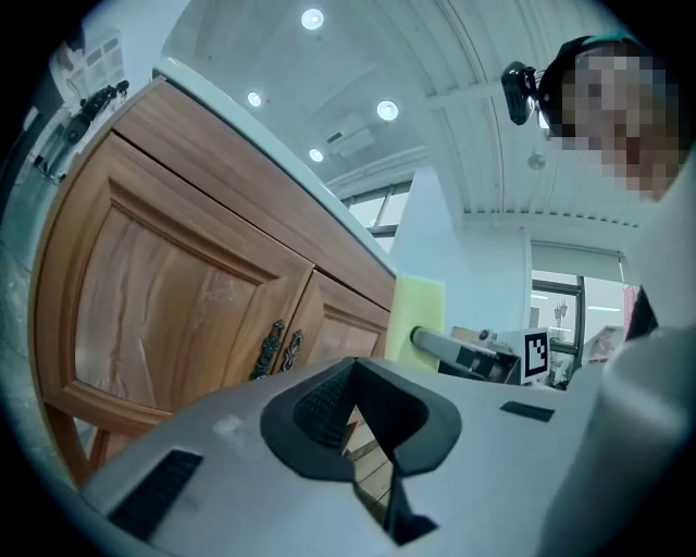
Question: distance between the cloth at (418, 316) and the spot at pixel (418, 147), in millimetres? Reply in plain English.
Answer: The spot at pixel (418, 147) lies at a distance from the cloth at (418, 316) of about 4958 mm.

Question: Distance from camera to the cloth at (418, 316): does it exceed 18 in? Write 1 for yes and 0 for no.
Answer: 0

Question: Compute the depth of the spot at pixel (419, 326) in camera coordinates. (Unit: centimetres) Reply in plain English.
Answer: The range from the camera to the spot at pixel (419, 326) is 19.1 cm.

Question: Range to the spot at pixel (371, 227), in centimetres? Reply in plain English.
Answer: In camera coordinates, the spot at pixel (371, 227) has a depth of 429.3 cm.

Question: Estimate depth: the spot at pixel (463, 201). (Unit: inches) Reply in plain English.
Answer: Looking through the camera, the spot at pixel (463, 201) is about 87.6 in away.

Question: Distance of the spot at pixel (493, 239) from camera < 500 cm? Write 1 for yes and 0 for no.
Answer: 1

